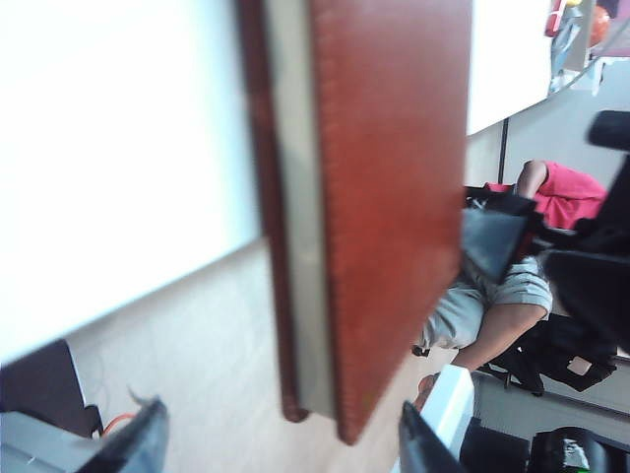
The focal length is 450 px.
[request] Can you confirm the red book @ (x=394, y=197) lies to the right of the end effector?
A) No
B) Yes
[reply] B)
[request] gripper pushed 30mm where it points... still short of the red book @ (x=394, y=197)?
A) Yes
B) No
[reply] A)
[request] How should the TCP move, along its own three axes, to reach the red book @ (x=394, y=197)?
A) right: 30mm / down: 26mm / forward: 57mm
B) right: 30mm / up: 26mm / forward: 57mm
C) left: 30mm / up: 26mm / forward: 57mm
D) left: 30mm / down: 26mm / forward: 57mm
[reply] B)
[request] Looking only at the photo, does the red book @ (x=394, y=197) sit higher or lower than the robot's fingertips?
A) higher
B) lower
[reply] A)
